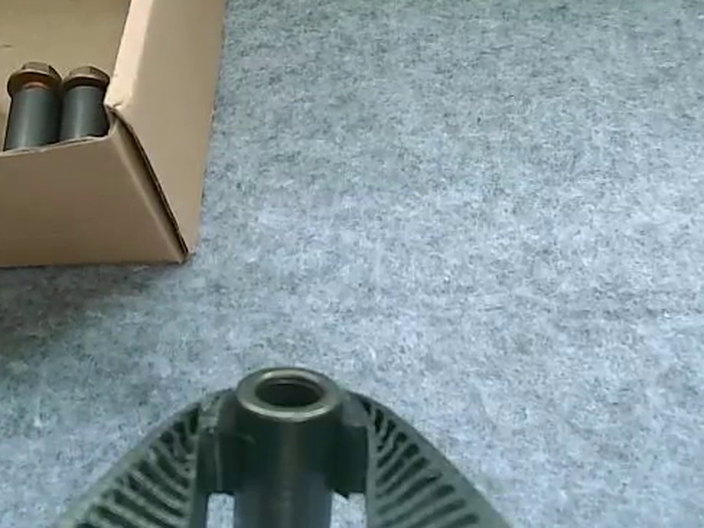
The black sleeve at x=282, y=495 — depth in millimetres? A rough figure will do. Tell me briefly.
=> 110 mm or so.
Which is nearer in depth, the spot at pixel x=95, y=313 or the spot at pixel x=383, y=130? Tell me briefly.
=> The spot at pixel x=95, y=313 is nearer the lens.
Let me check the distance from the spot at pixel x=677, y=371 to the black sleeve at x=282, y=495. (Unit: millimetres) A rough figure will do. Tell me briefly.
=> approx 128 mm
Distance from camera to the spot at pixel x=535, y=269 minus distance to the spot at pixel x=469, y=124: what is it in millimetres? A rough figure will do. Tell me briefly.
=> I'd say -33 mm.
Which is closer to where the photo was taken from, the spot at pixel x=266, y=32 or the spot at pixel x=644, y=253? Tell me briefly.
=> The spot at pixel x=644, y=253, it seems.
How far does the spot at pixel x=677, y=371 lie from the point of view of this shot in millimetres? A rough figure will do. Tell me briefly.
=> I'd estimate 185 mm.
